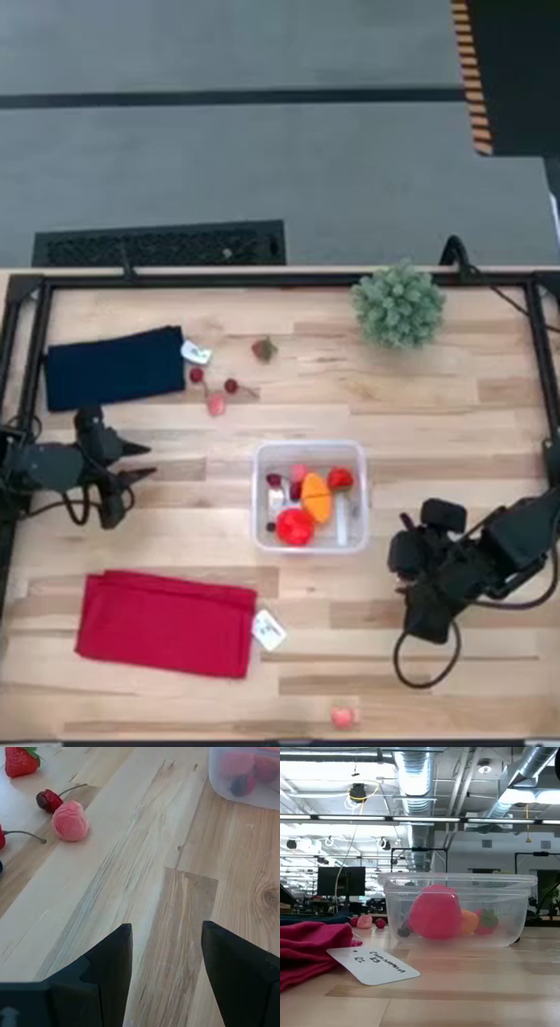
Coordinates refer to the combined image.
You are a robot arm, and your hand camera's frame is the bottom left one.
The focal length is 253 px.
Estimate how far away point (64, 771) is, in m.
0.280
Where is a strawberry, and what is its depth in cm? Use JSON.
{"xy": [22, 759], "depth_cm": 25.8}
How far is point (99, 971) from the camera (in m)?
0.064
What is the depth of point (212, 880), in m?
0.184
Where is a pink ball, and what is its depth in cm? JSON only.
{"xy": [70, 821], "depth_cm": 19.6}
